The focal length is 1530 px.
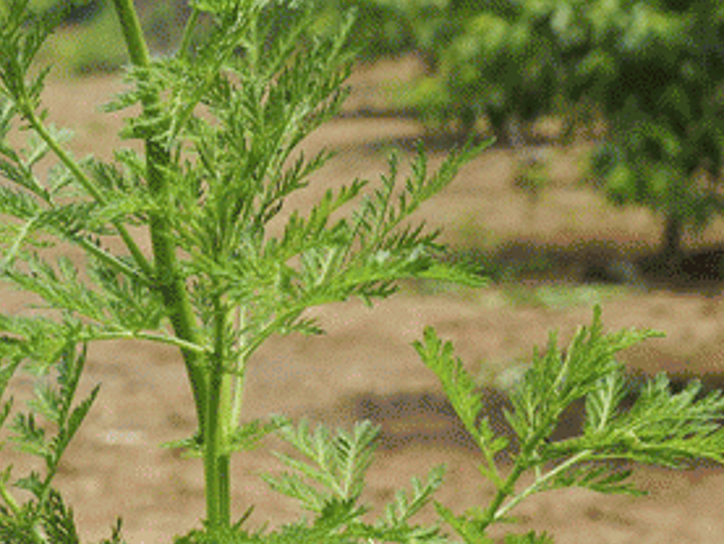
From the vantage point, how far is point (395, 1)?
14.0 metres

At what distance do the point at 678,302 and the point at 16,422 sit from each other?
6391mm

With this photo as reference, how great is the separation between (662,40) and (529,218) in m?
4.65

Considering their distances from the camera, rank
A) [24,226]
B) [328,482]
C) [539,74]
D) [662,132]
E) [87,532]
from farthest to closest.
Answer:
1. [539,74]
2. [662,132]
3. [87,532]
4. [328,482]
5. [24,226]

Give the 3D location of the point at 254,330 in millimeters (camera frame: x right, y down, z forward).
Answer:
(-81, 45, 1160)

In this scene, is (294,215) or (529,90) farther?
(529,90)

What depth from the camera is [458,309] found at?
291 inches

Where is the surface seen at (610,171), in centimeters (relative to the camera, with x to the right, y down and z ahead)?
(93, -38, 582)

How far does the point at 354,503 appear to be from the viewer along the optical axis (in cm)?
110

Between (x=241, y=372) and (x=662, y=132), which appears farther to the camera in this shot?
(x=662, y=132)

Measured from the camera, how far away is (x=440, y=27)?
36.7ft

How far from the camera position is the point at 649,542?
14.4ft

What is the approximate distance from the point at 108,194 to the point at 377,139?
42.6 feet

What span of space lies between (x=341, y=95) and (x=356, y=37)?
0.11 m

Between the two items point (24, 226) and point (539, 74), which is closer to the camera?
point (24, 226)

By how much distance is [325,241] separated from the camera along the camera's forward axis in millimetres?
1060

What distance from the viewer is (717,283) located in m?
7.86

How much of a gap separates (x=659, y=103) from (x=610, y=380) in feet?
14.9

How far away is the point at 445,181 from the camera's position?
1178 millimetres

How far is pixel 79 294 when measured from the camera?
3.45 feet

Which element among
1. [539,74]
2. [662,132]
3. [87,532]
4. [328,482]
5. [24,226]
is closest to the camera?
[24,226]

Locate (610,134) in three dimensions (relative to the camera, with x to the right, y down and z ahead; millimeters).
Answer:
(959, -534, 5998)

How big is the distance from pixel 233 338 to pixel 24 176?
0.20 m
